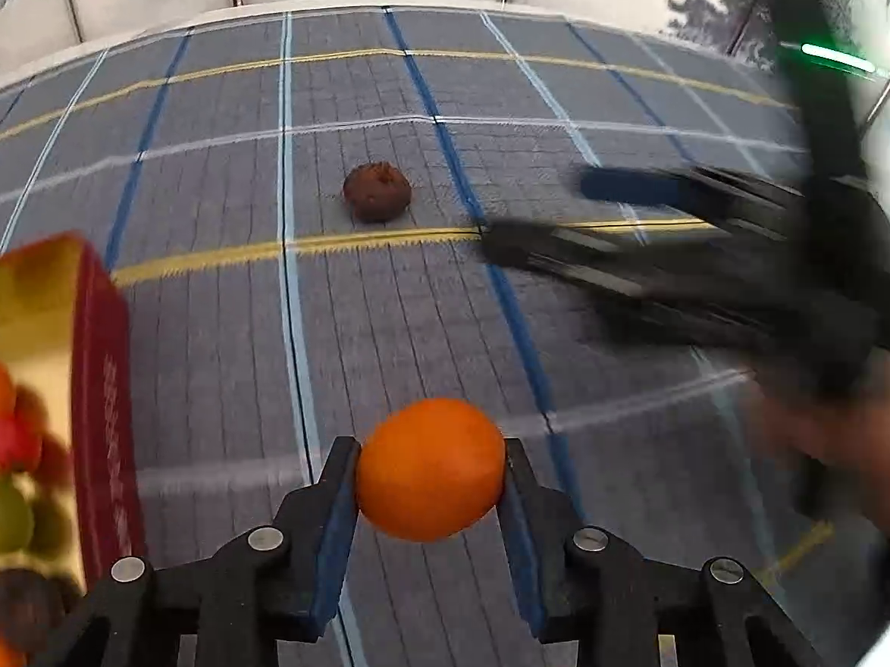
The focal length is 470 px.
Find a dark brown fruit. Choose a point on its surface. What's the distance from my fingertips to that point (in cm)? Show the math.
Where the fingertips would meet: at (423, 450), depth ≈ 13.1 cm
Dark brown fruit: at (374, 190), depth ≈ 23.3 cm
Forward = object depth - fingertip depth = 23.3 - 13.1 = 10.2 cm
Right of the fingertips ≈ -2.5 cm
Down from the fingertips ≈ -10.6 cm
Total distance = sqrt(forward^2 + right^2 + down^2) = sqrt(10.2^2 + (-2.5)^2 + (-10.6)^2) = 14.9 cm
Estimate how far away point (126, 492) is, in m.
0.150
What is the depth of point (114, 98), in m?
0.299
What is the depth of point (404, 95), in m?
0.315
